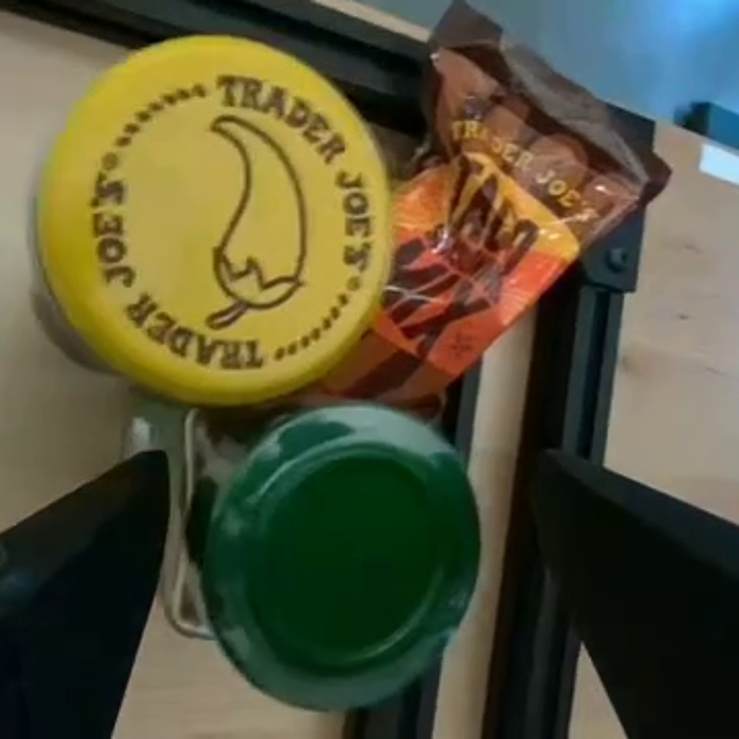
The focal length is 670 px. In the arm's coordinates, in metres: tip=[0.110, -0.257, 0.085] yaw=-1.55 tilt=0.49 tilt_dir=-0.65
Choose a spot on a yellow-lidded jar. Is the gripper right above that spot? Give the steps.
Yellow-lidded jar: at (212, 214)
Where the gripper would land: (356, 477)
Gap right in the image ≈ -0.027 m
Gap up in the image ≈ 0.039 m
Image right, in the arm's axes = (cos(yaw), sin(yaw)) = (cos(-1.55), sin(-1.55)) = (0.021, -1.000)
Image up, in the arm's axes = (-sin(yaw), cos(yaw)) = (1.000, 0.021)
Move = gap right × image right + gap up × image up = -0.027 × (0.021, -1.000) + 0.039 × (1.000, 0.021) = (0.038, 0.028) m
Target = tip + move = (0.110, -0.257) + (0.038, 0.028) = (0.148, -0.229) m
Length of the move = √(0.038² + 0.028²) = 0.047 m
Lined up (within 0.02 m)? 0.047 ≥ 0.02, so no
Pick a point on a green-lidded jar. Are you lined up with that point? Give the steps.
Green-lidded jar: at (341, 547)
Where the gripper would land: (356, 477)
Gap right in the image ≈ -0.007 m
Gap up in the image ≈ -0.008 m
Image right, in the arm's axes = (cos(yaw), sin(yaw)) = (cos(-1.55), sin(-1.55)) = (0.021, -1.000)
Image up, in the arm's axes = (-sin(yaw), cos(yaw)) = (1.000, 0.021)
Move = gap right × image right + gap up × image up = -0.007 × (0.021, -1.000) + (-0.008) × (1.000, 0.021) = (-0.008, 0.007) m
Target = tip + move = (0.110, -0.257) + (-0.008, 0.007) = (0.102, -0.250) m
Length of the move = √((-0.008)² + 0.007²) = 0.011 m
Lined up (within 0.02 m)? 0.011 < 0.02, so yes
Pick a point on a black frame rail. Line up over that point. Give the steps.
Black frame rail: at (567, 411)
Where the gripper would land: (356, 477)
Gap right in the image ≈ 0.113 m
Gap up in the image ≈ 0.006 m
Image right, in the arm's axes = (cos(yaw), sin(yaw)) = (cos(-1.55), sin(-1.55)) = (0.021, -1.000)
Image up, in the arm's axes = (-sin(yaw), cos(yaw)) = (1.000, 0.021)
Move = gap right × image right + gap up × image up = 0.113 × (0.021, -1.000) + 0.006 × (1.000, 0.021) = (0.008, -0.113) m
Target = tip + move = (0.110, -0.257) + (0.008, -0.113) = (0.118, -0.370) m
Length of the move = √(0.008² + (-0.113)²) = 0.113 m
Lined up already (within 0.02 m)? 0.113 ≥ 0.02, so no
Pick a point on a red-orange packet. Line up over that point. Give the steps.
Red-orange packet: at (501, 196)
Where the gripper would land: (356, 477)
Gap right in the image ≈ 0.069 m
Gap up in the image ≈ 0.068 m
Image right, in the arm's axes = (cos(yaw), sin(yaw)) = (cos(-1.55), sin(-1.55)) = (0.021, -1.000)
Image up, in the arm's axes = (-sin(yaw), cos(yaw)) = (1.000, 0.021)
Move = gap right × image right + gap up × image up = 0.069 × (0.021, -1.000) + 0.068 × (1.000, 0.021) = (0.069, -0.068) m
Target = tip + move = (0.110, -0.257) + (0.069, -0.068) = (0.179, -0.325) m
Length of the move = √(0.069² + (-0.068)²) = 0.097 m
Lined up already (within 0.02 m)? 0.097 ≥ 0.02, so no
